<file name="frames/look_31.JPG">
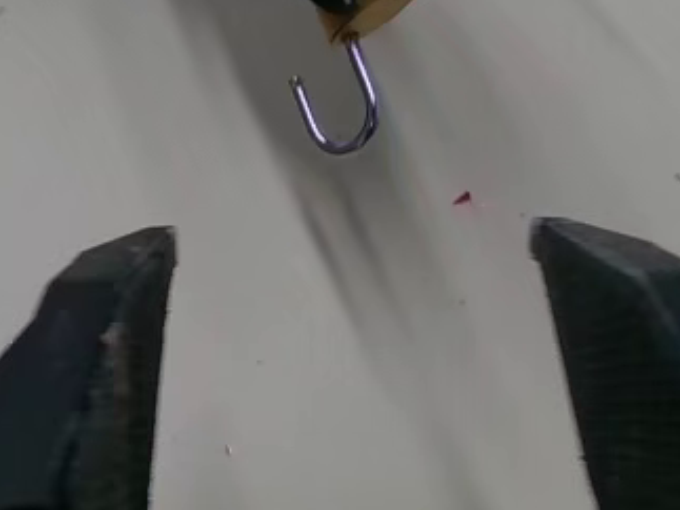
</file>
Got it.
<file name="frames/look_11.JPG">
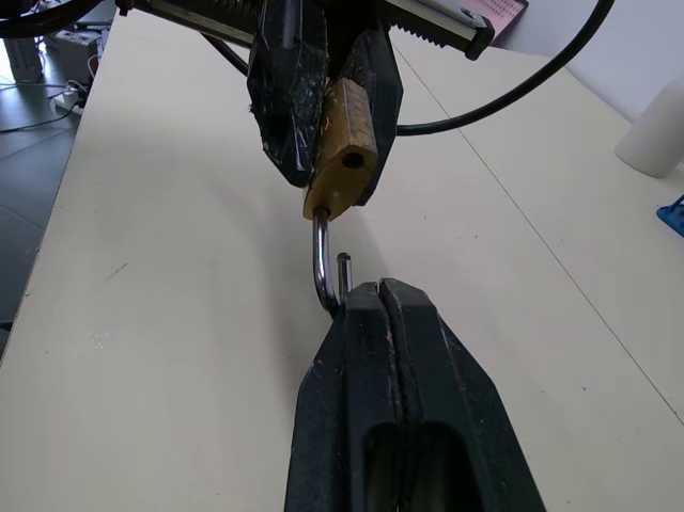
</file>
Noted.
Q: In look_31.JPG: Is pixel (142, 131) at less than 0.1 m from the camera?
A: No
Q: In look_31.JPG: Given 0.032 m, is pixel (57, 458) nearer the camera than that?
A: No
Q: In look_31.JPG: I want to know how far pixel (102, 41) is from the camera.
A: Approx. 0.249 m
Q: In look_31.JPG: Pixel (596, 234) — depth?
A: Approx. 0.097 m
